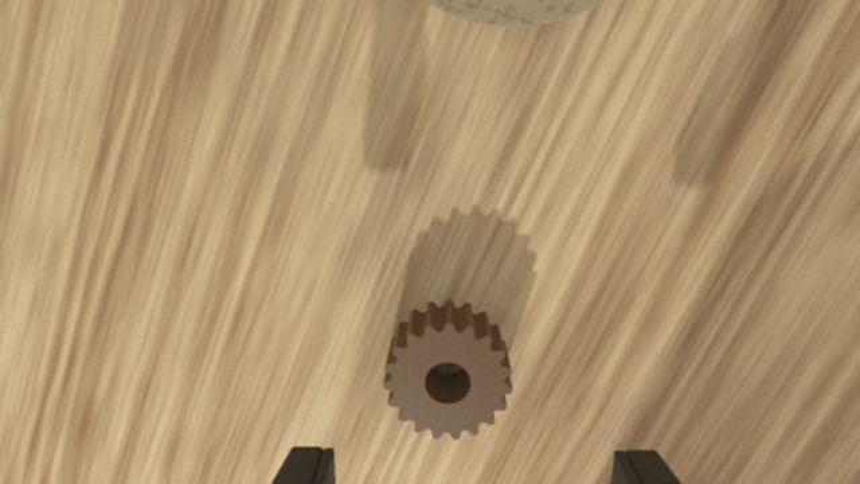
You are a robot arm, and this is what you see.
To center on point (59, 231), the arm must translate left.
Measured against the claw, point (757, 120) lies right.
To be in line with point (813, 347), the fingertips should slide 11 centimeters right.
